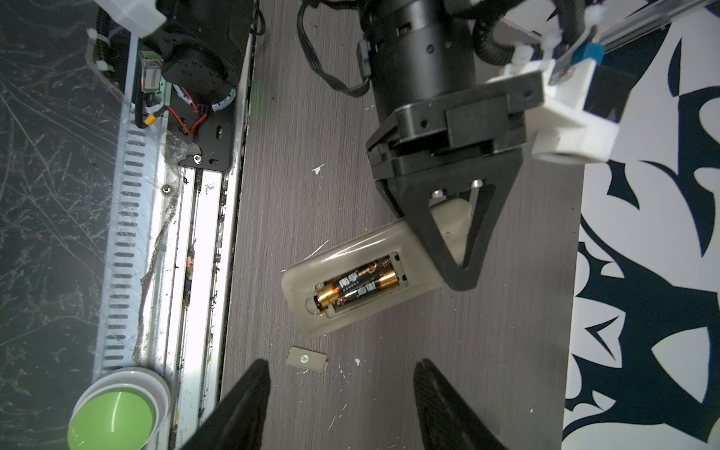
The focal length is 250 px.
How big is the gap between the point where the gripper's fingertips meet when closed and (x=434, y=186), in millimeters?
92

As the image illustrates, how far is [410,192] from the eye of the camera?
0.130 m

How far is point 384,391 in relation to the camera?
406mm

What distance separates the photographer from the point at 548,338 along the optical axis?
0.536 metres

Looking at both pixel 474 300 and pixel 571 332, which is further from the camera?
pixel 571 332

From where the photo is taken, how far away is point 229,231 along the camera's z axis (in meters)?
0.330

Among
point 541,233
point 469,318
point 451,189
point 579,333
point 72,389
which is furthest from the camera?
point 579,333

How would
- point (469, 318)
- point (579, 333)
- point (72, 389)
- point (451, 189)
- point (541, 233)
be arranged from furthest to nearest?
1. point (579, 333)
2. point (541, 233)
3. point (469, 318)
4. point (72, 389)
5. point (451, 189)

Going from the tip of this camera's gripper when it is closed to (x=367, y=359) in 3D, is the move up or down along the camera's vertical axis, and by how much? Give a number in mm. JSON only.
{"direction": "down", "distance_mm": 144}

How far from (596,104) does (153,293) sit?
0.424 meters

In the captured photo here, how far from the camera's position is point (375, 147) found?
0.173 m

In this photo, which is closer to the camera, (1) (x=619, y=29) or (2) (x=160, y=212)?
(2) (x=160, y=212)

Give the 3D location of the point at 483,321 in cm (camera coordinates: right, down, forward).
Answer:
(26.5, 16.5, 47.4)

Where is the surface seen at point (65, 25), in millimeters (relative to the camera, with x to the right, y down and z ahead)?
(-298, -206, 270)

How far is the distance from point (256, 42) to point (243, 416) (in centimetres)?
40.3

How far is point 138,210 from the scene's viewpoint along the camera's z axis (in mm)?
294

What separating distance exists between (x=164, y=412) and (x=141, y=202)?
0.230 m

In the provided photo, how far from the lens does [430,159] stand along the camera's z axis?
0.412 ft

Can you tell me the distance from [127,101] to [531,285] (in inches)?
28.38

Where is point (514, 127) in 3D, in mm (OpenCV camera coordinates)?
(81, -44, 118)

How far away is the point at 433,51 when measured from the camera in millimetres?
123

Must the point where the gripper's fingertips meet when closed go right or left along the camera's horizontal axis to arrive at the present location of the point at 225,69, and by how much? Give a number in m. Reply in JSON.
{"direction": "left", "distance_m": 0.103}

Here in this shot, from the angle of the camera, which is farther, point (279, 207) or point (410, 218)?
point (279, 207)

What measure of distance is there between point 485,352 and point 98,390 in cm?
57.3

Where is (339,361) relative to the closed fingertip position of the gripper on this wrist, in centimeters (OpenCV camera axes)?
(-0.4, 13.8, 28.7)

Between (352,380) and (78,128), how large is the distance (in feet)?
1.501

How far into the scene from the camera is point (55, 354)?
0.886 ft
